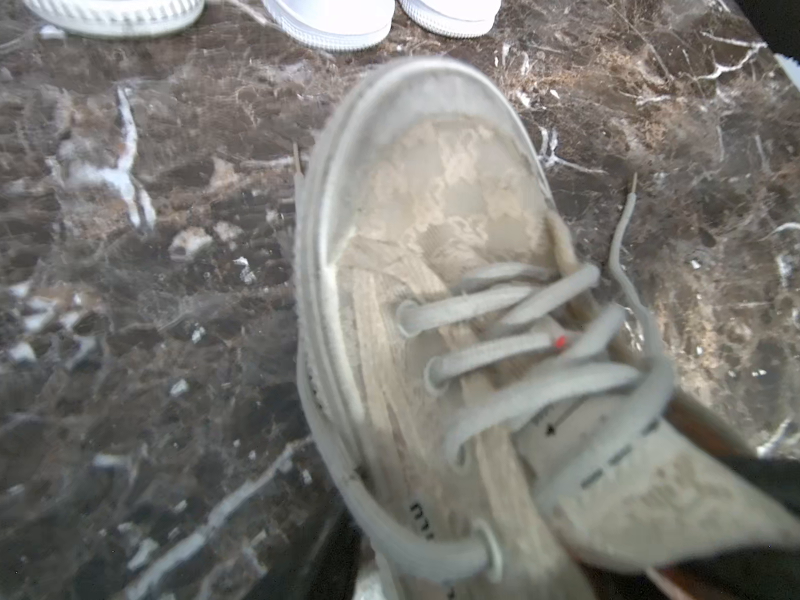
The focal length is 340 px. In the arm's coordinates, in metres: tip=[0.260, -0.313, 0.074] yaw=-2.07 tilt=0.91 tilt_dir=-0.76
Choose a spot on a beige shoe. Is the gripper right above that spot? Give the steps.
Beige shoe: at (421, 246)
Where the gripper would land: (448, 481)
Gap right in the picture ≈ -0.015 m
Gap up in the picture ≈ 0.055 m
Picture right, in the arm's axes = (cos(yaw), sin(yaw)) = (cos(-2.07), sin(-2.07)) = (-0.479, -0.878)
Picture up, in the arm's axes = (-sin(yaw), cos(yaw)) = (0.878, -0.479)
Move = gap right × picture right + gap up × picture up = -0.015 × (-0.479, -0.878) + 0.055 × (0.878, -0.479) = (0.055, -0.013) m
Target = tip + move = (0.260, -0.313) + (0.055, -0.013) = (0.315, -0.326) m
Distance to move = √(0.055² + (-0.013)²) = 0.057 m
Lined up (within 0.02 m)? 0.057 ≥ 0.02, so no
